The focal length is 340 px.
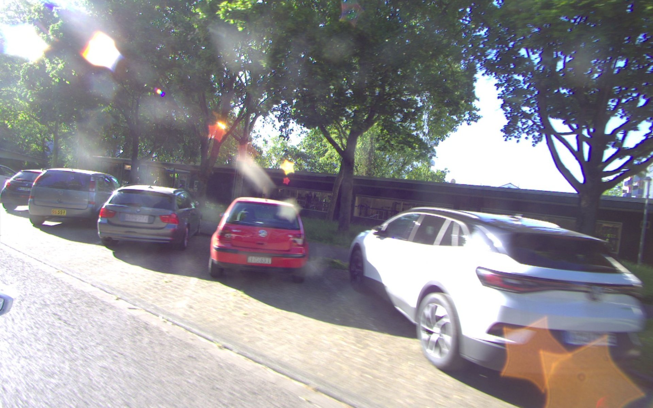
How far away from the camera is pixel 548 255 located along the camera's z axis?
3003mm

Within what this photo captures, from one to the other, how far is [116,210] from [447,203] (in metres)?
21.4

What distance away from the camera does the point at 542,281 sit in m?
2.78

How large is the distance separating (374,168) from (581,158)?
4184 centimetres

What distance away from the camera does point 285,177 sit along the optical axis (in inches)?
1125

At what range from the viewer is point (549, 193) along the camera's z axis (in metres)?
19.5

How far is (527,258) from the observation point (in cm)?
302

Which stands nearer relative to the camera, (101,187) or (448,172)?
(101,187)

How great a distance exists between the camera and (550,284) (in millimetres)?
2765

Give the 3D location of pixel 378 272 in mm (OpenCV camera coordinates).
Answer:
(768, 874, 5105)

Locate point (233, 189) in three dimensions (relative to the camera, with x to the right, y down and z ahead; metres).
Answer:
(-8.08, -1.97, 28.79)

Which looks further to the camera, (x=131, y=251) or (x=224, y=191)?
(x=224, y=191)

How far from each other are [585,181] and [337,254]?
7.62 meters

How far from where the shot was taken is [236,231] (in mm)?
5512

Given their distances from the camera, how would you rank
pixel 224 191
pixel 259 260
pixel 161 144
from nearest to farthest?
1. pixel 259 260
2. pixel 161 144
3. pixel 224 191

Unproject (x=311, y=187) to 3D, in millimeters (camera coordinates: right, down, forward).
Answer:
(-1438, -2196, 29429)

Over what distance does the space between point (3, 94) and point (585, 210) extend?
4036 cm

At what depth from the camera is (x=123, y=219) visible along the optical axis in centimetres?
701

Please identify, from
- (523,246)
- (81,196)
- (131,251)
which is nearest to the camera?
(523,246)

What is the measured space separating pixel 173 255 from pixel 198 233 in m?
3.24

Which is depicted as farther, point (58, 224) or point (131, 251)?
point (58, 224)

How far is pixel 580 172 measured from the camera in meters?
10.1

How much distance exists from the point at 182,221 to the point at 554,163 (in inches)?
429
